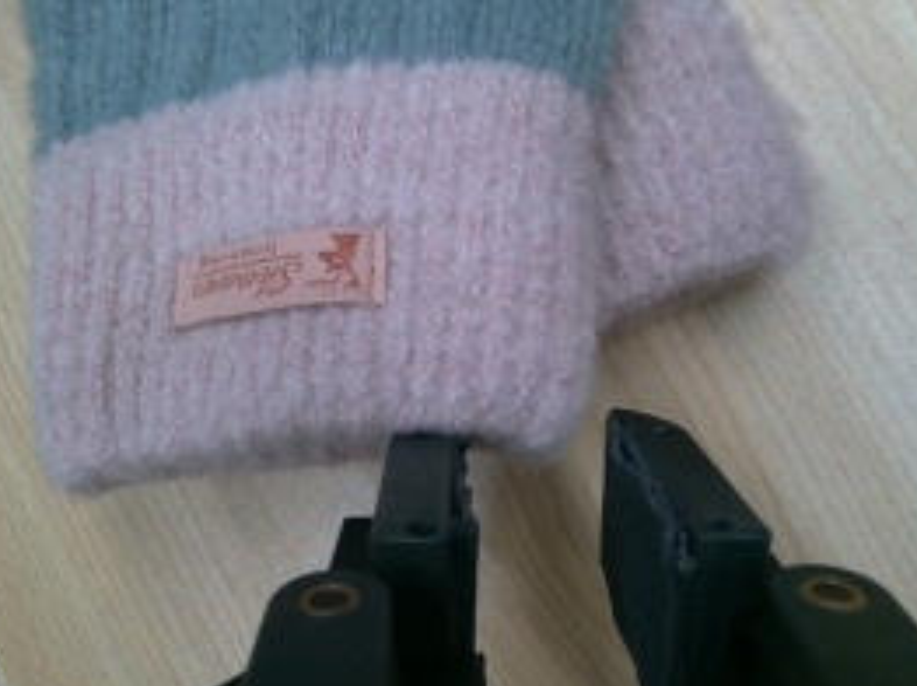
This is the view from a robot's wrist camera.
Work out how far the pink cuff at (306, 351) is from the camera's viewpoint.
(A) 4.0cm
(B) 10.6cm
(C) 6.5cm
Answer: B
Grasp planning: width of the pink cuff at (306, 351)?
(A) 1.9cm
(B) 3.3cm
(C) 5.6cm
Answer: C
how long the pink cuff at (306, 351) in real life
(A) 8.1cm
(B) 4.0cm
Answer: A
